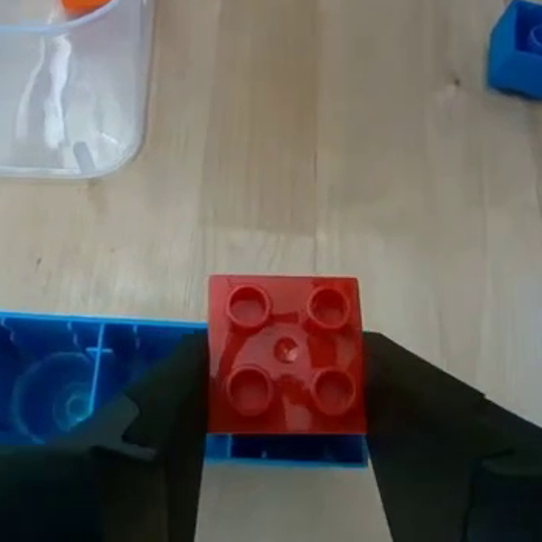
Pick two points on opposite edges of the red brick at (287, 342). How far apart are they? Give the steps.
Physical size ≈ 3.1 cm
Endpoints: (287, 277), (287, 434)
Apparent size = 434 − 277 = 157 px
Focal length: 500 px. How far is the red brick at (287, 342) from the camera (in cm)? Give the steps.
Depth = focal length × physical size / apparent size = 500 × 3.1 / 157 = 9.9 cm
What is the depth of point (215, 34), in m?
0.233
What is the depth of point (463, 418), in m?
0.067
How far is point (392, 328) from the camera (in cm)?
18.6
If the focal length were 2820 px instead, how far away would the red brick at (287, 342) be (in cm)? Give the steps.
Depth = focal length × physical size / apparent size = 2820 × 3.1 / 157 = 55.7 cm
